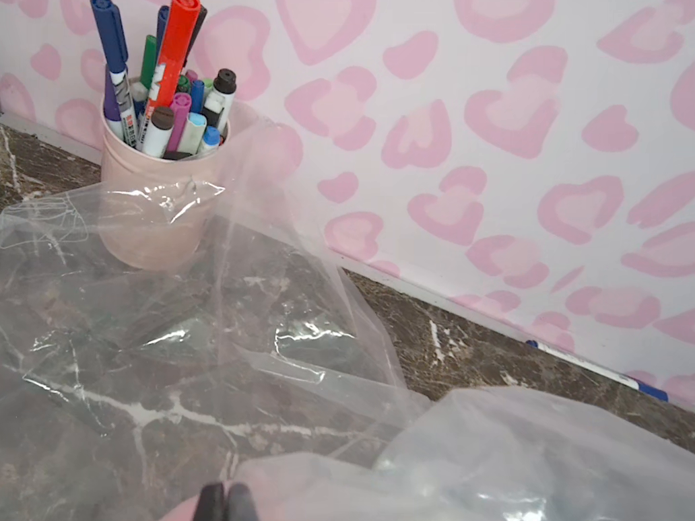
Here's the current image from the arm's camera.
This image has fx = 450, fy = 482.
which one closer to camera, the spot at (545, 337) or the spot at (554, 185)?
The spot at (554, 185).
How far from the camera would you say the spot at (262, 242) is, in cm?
42.8 centimeters.
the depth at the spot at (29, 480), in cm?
23.4 centimeters.
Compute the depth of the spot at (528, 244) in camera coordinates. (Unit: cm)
47.0 centimeters.
